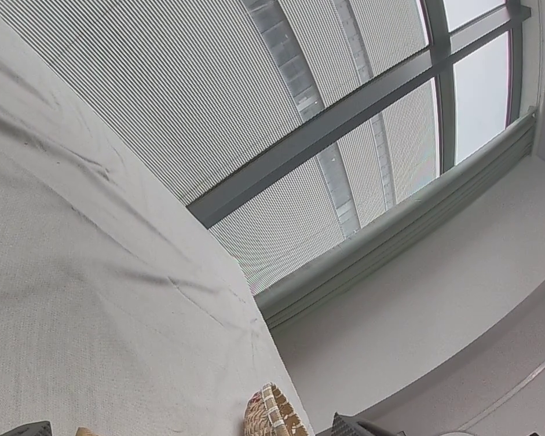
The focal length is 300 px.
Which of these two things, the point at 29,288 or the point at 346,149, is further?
the point at 346,149

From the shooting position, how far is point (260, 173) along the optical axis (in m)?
1.429

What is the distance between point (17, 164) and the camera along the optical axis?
310mm

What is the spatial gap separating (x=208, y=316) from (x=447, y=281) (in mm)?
1835

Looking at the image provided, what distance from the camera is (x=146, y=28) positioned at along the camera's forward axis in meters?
0.930

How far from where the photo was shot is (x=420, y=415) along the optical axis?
1.935 meters

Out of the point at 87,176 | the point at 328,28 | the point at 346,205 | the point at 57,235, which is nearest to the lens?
the point at 57,235

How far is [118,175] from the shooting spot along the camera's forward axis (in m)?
0.683

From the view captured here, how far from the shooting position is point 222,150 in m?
1.374

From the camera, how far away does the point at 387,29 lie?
1.412 meters

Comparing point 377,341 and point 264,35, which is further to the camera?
point 377,341

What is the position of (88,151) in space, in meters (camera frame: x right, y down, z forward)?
(-0.400, -0.166, 0.590)

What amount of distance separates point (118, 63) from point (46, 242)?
924 mm

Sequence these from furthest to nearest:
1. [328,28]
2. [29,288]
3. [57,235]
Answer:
[328,28] > [57,235] > [29,288]

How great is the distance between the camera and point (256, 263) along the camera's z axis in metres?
1.737

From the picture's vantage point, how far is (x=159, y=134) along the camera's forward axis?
1173mm

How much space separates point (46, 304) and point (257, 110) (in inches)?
49.58

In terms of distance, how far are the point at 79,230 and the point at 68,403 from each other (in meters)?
0.253

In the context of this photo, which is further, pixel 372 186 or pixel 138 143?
pixel 372 186

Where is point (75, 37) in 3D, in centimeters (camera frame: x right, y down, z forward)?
(-61.1, -65.2, 81.1)

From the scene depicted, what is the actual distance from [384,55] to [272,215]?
101.6 cm

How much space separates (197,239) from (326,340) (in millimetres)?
1309

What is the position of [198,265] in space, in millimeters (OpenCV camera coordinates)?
(-210, 135, 841)
